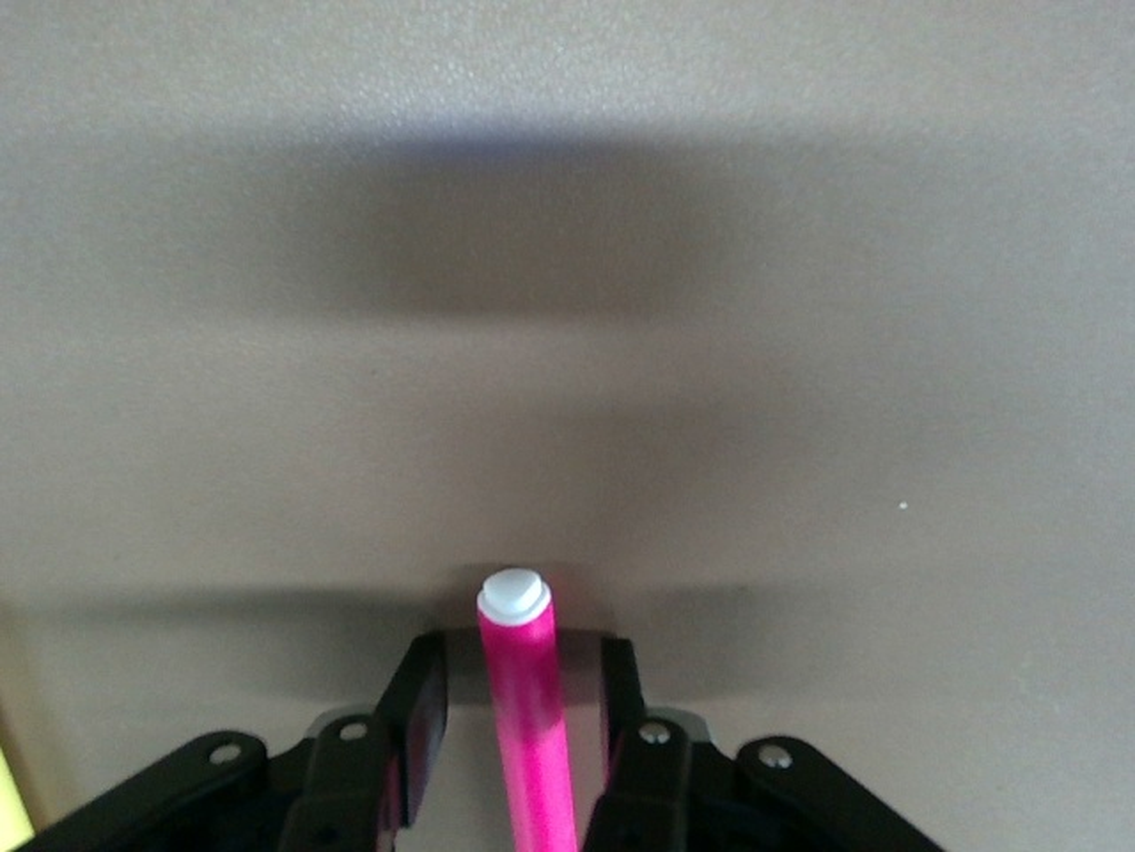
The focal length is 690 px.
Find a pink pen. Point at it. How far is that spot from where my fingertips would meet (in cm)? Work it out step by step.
Where the fingertips would meet: at (526, 678), depth ≈ 16.4 cm
Pink pen: at (515, 602), depth ≈ 13.7 cm
Ahead = object depth - fingertip depth = 13.7 - 16.4 = -2.7 cm
Right of the fingertips ≈ -0.1 cm
Down from the fingertips ≈ -2.5 cm
Total distance = √(ahead² + right² + down²) = √((-2.7)² + (-0.1)² + (-2.5)²) = 3.7 cm
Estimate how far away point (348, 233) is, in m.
0.123
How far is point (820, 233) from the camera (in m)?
0.125
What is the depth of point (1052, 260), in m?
0.128
